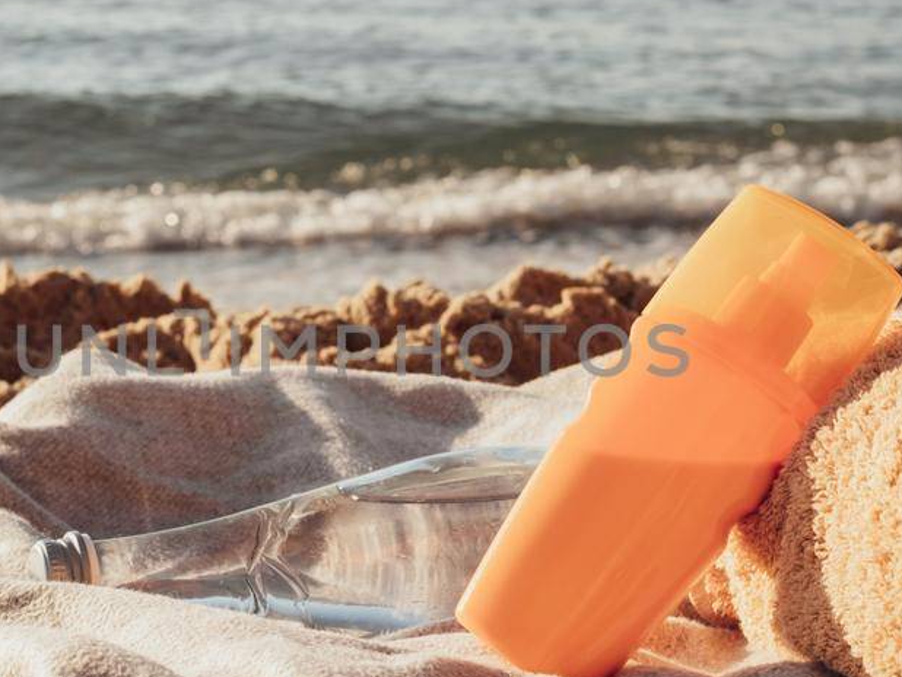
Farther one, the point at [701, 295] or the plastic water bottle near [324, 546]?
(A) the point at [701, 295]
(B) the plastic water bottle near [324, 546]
B
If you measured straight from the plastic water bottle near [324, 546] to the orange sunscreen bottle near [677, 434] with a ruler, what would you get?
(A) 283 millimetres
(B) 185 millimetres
B
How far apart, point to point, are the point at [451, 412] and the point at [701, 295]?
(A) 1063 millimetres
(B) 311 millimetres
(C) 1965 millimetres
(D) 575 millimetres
B
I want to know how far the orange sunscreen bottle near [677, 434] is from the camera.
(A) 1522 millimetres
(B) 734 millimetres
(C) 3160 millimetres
B
